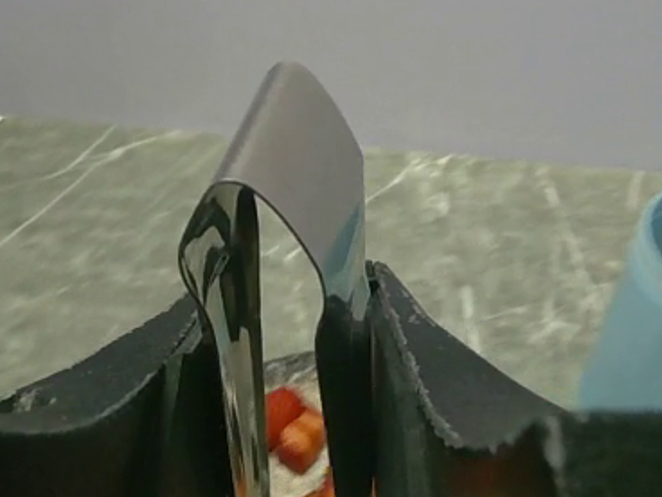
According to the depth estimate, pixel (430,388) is 8.3 centimetres from the camera.
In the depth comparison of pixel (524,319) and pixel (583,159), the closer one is pixel (524,319).
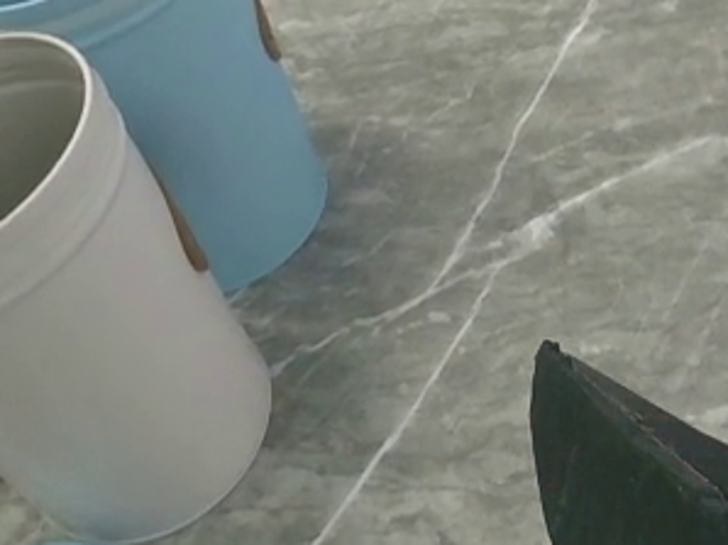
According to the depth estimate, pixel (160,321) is 29.7 centimetres from the camera.
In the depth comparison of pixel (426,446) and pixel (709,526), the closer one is pixel (709,526).
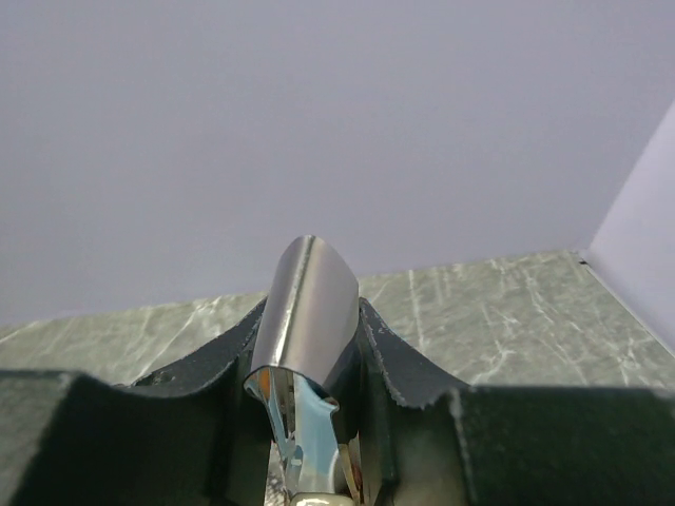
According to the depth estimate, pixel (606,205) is 74.2 centimetres from the camera.
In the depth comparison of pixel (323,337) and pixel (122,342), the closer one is pixel (323,337).
